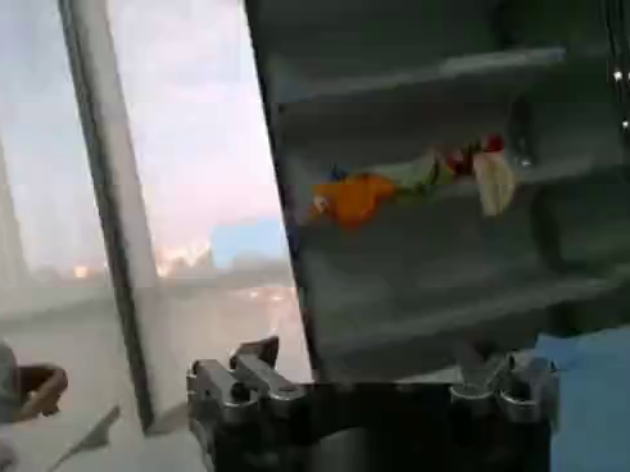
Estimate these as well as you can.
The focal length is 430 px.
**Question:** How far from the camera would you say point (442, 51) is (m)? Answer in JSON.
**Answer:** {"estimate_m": 1.54}

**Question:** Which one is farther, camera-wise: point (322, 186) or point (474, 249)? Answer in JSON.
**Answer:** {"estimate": "point (474, 249)"}

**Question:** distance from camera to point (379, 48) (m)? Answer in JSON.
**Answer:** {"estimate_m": 1.54}

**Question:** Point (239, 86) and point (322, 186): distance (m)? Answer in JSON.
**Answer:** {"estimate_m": 0.79}

